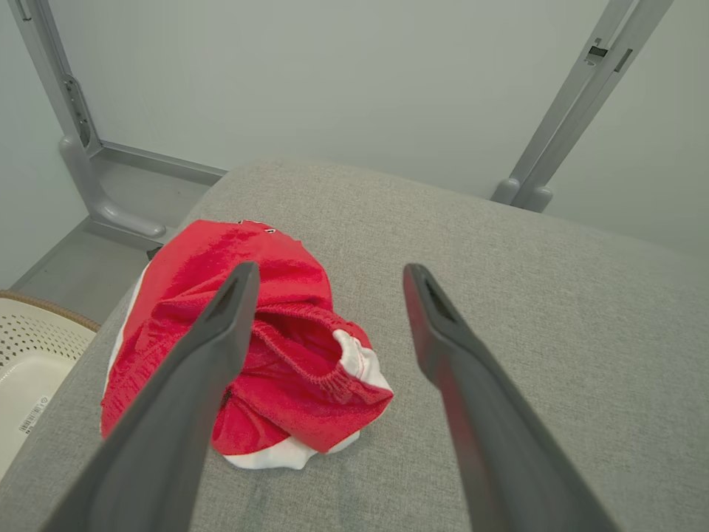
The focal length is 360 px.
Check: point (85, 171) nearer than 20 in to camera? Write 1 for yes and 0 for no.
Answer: 0
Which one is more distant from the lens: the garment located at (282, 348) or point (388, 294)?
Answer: I think point (388, 294).
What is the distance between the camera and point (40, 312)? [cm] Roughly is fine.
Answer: Depth: 49 cm.
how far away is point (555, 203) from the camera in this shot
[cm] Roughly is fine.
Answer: It's 77 cm away.
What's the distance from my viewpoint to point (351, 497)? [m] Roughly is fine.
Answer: Roughly 0.23 m from the viewpoint.
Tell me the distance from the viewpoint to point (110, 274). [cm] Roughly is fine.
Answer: Roughly 68 cm from the viewpoint.
